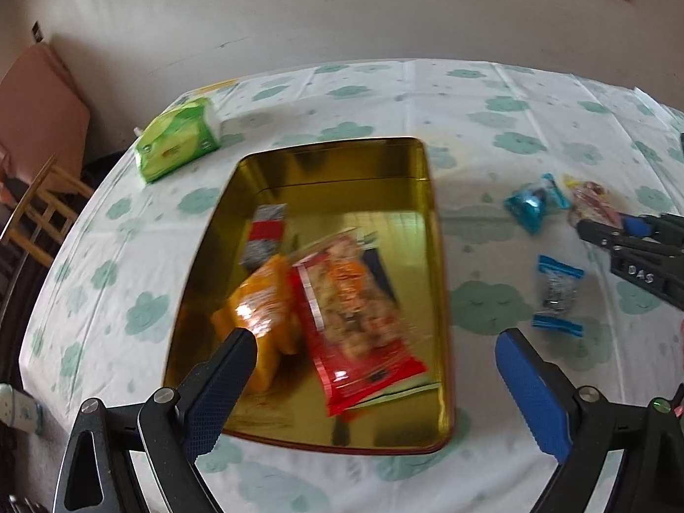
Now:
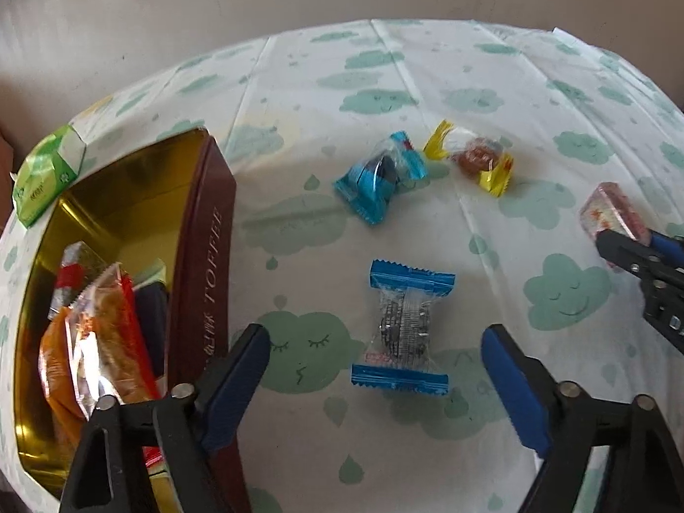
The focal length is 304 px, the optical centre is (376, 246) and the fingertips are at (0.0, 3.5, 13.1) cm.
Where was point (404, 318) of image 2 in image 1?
[562, 289]
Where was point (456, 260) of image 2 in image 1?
[580, 263]
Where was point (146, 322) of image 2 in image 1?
[376, 277]
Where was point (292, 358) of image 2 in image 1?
[486, 312]
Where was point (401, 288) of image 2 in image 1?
[558, 273]
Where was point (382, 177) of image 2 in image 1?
[543, 203]
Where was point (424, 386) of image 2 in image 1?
[571, 331]
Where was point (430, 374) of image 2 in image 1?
[574, 324]
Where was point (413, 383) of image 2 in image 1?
[566, 329]
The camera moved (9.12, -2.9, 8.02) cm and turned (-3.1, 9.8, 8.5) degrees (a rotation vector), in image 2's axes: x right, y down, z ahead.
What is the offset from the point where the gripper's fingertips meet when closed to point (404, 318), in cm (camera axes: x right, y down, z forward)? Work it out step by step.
In image 1: (562, 289)
Lens distortion: too large to triangulate
Depth: about 13.1 cm
Right of the camera = (x - centre x) * depth / focal length = (404 - 376) * 13.1 / 304 = 1.2 cm
Down from the camera = (y - centre y) * depth / focal length = (318 - 246) * 13.1 / 304 = 3.1 cm
Offset = (right, down, depth) - fingertips = (1.2, 3.1, 13.1) - (0.0, 3.5, 13.1) = (1.2, -0.4, 0.0) cm
Between the fingers? yes
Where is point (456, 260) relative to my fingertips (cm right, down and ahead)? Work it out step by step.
In image 1: (580, 263)
Lens distortion: too large to triangulate
Depth: about 16.4 cm
Right of the camera = (x - centre x) * depth / focal length = (456 - 376) * 16.4 / 304 = 4.3 cm
Down from the camera = (y - centre y) * depth / focal length = (260 - 246) * 16.4 / 304 = 0.8 cm
Offset = (right, down, depth) - fingertips = (4.3, 0.8, 16.4) - (0.0, 3.5, 13.1) = (4.3, -2.7, 3.3) cm
Between the fingers? no
